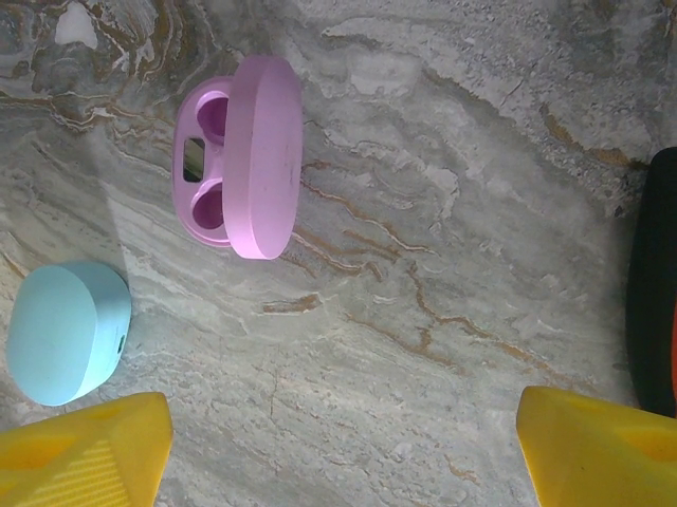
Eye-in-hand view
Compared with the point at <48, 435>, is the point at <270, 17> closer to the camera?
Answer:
no
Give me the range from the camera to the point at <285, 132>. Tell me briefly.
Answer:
Approximately 0.118 meters.
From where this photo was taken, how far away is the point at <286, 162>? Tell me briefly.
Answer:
That's 0.120 meters.
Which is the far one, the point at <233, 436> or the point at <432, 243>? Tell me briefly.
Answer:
The point at <233, 436> lies farther out.
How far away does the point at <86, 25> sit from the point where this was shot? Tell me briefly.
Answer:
0.172 meters, roughly.
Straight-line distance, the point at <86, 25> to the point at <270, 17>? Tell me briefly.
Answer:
About 0.083 meters, straight-line.
